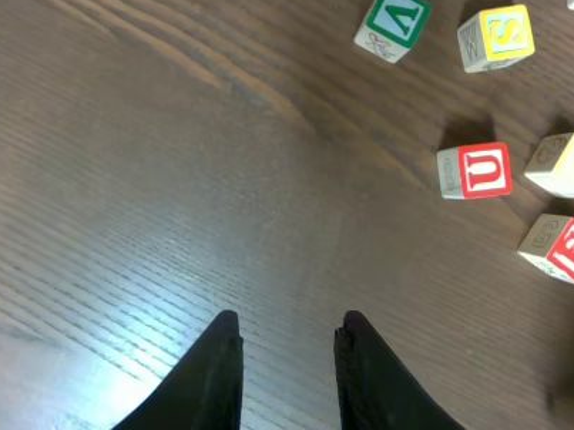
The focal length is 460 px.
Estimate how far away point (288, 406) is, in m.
0.282
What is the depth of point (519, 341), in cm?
29.3
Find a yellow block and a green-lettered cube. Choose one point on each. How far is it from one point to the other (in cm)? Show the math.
Yellow block: pixel (504, 22), depth ~ 26.7 cm
Green-lettered cube: pixel (388, 36), depth ~ 26.2 cm
Difference across the image ~ 7.0 cm
Depth difference = 26.7 - 26.2 = 0.5 cm
Straight-line distance = sqrt(difference across the image**2 + depth difference**2) = sqrt(7.0**2 + 0.5**2) = 7.0 cm
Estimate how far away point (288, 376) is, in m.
0.283
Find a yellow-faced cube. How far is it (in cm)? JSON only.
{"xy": [569, 168], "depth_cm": 26.7}
